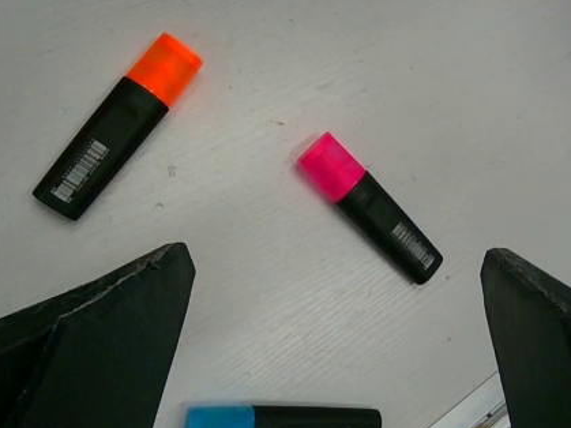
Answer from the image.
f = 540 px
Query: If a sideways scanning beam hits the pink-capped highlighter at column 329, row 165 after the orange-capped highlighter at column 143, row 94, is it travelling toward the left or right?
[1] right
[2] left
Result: [1] right
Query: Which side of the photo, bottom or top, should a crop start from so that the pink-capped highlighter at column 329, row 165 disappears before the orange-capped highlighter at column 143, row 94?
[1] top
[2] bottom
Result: [2] bottom
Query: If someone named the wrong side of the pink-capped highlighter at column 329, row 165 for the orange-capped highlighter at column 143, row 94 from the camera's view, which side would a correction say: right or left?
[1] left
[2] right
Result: [1] left
